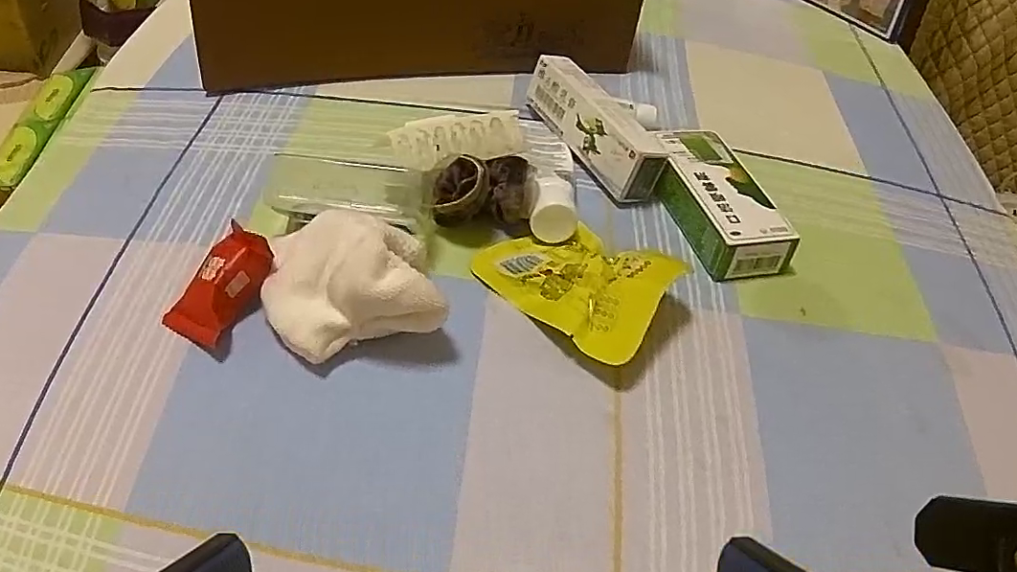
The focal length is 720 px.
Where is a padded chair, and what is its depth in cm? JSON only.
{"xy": [1012, 50], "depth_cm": 73.5}
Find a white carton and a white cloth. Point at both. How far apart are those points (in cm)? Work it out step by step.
White carton: pixel (596, 126), depth: about 44.5 cm
White cloth: pixel (351, 285), depth: about 32.0 cm
Gap across the image: about 17.8 cm
Depth gap = 44.5 - 32.0 = 12.5 cm
Distance = sqrt(gap across the image^2 + depth gap^2) = sqrt(17.8^2 + 12.5^2) = 21.8 cm
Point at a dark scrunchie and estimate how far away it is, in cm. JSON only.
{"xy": [485, 189], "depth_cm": 39.0}
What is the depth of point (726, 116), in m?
0.534
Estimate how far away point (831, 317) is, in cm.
40.6
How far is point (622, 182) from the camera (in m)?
0.435
